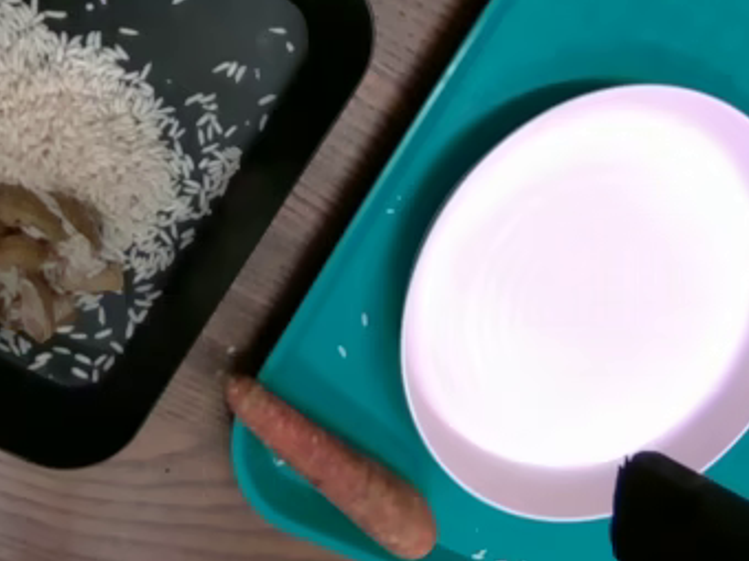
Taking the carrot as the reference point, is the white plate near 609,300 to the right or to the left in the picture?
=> Right
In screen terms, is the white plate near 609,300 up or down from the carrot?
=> Up
